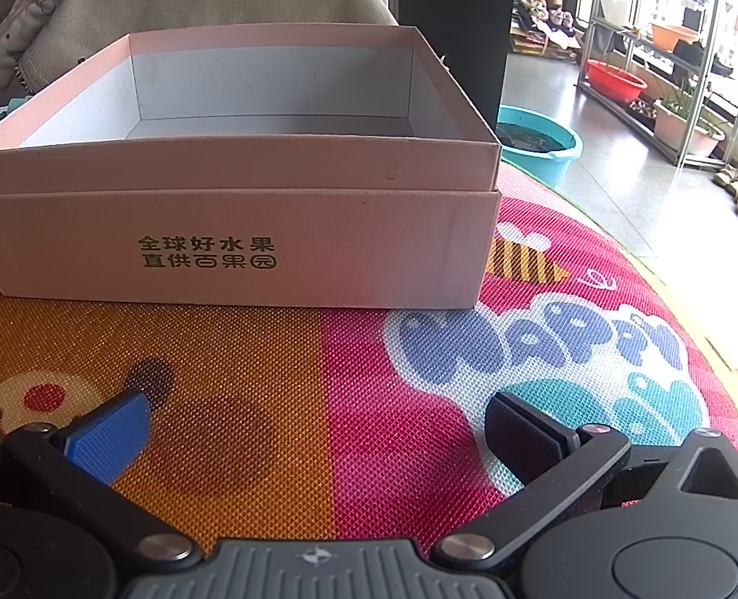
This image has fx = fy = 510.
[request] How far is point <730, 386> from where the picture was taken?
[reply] 19.6 cm or so.
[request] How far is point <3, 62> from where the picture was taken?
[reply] 40.7 cm or so.
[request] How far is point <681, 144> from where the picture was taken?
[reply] 168.3 cm or so.
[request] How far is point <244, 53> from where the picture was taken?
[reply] 30.4 cm or so.
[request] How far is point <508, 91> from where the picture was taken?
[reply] 216.7 cm or so.
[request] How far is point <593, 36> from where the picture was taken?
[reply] 227.8 cm or so.
